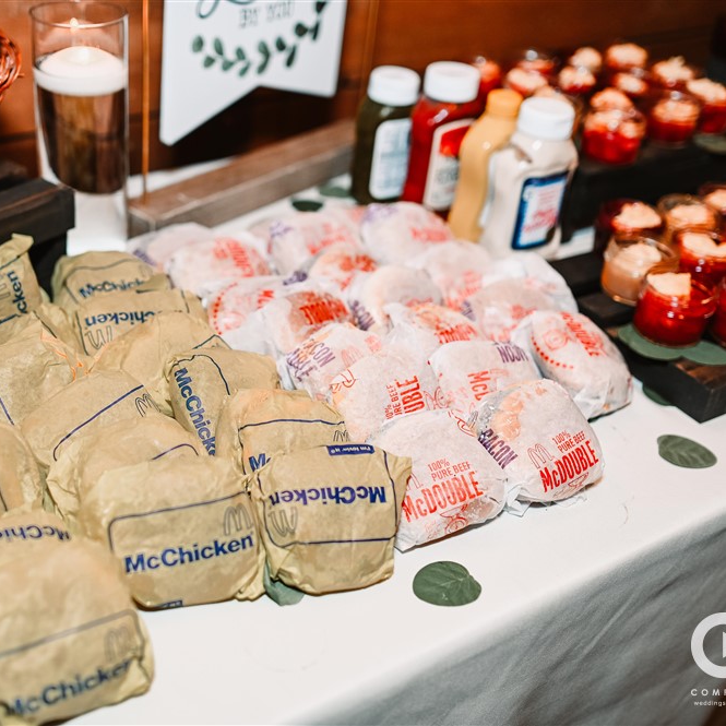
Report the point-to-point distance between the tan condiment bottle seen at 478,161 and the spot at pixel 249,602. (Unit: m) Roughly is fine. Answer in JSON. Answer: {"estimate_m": 0.6}
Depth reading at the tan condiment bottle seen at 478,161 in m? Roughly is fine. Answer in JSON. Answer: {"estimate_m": 1.4}
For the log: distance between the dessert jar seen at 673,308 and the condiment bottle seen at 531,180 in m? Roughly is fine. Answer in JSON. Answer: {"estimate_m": 0.2}
